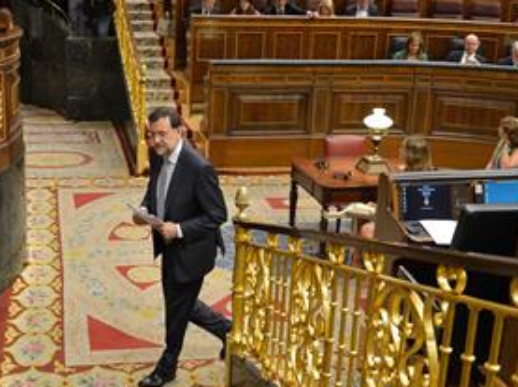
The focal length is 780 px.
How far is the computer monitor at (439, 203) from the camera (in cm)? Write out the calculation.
Edges: (398, 201), (472, 200)
Real span ≈ 40.8 cm
Span in pixels = √((472 − 398)² + (201 − 200)²) = 74 px
Depth = focal length × real span / span in pixels = 780 × 40.8 / 74 = 430.1 cm
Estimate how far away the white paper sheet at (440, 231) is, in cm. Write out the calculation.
Edges: (419, 223), (457, 223)
Real span ≈ 19.4 cm
Span in pixels = 457 − 419 = 38 px
Depth = focal length × real span / span in pixels = 780 × 19.4 / 38 = 398.2 cm
